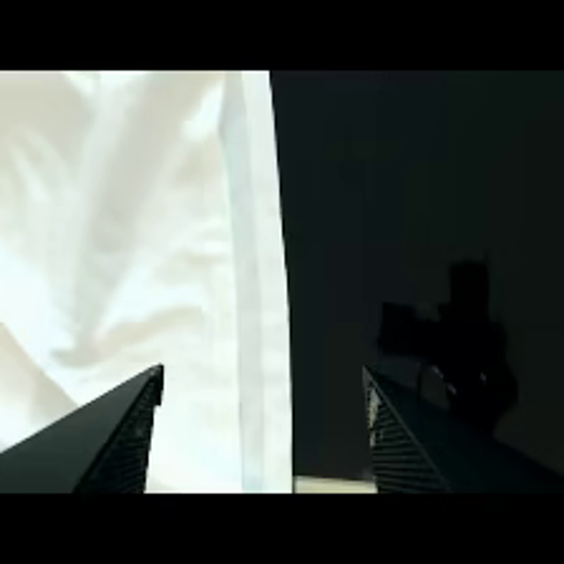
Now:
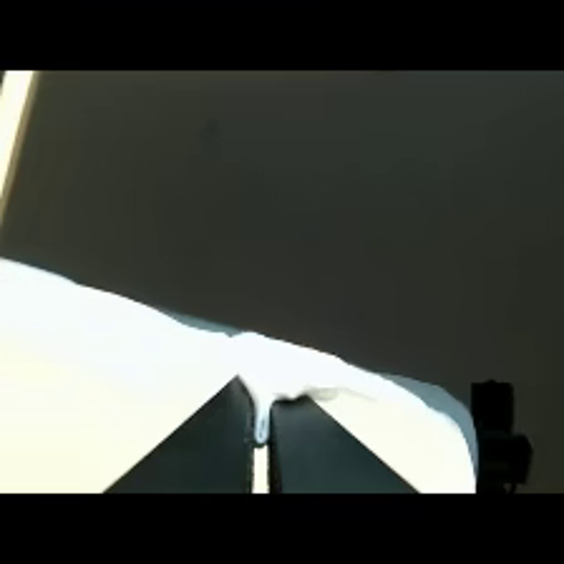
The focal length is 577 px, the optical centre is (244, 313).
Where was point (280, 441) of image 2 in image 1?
on the gripper
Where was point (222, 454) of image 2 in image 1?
on the gripper
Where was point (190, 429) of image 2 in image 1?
on the gripper
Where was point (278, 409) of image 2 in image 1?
on the gripper
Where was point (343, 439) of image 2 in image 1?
on the gripper
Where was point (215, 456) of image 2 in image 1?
on the gripper
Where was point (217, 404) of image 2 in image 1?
on the gripper
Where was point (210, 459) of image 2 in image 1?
on the gripper
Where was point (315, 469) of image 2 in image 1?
on the gripper
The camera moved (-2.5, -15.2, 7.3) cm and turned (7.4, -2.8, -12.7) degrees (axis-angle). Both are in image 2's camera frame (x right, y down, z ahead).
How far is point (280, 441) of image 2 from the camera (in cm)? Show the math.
Same point in image 1: it moves with the camera, so can't triangulate
Estimated depth ≈ 11.9 cm
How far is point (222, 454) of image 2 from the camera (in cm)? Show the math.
Same point in image 1: it moves with the camera, so can't triangulate
Estimated depth ≈ 11.3 cm
